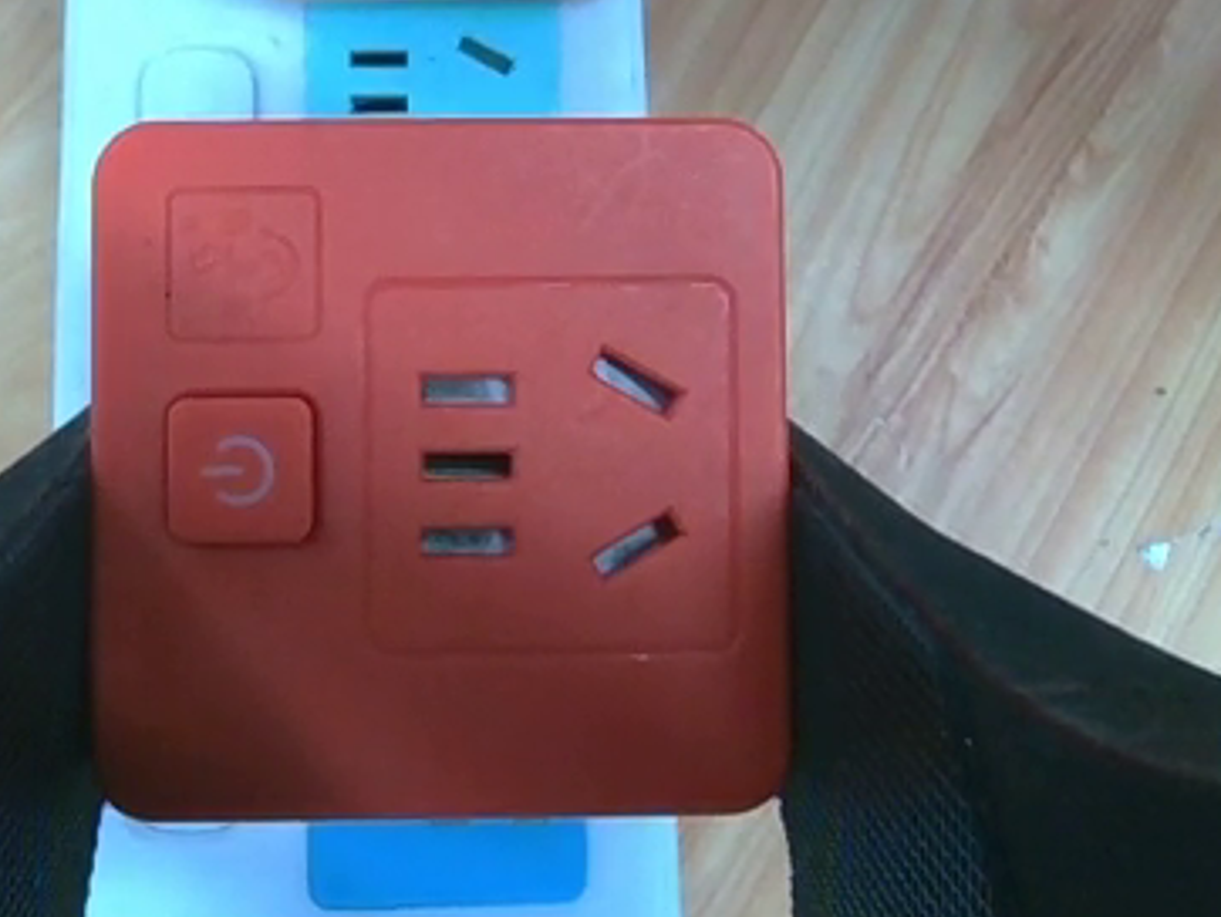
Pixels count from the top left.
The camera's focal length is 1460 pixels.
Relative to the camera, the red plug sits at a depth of 12.2 cm.
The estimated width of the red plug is 5.8 cm.
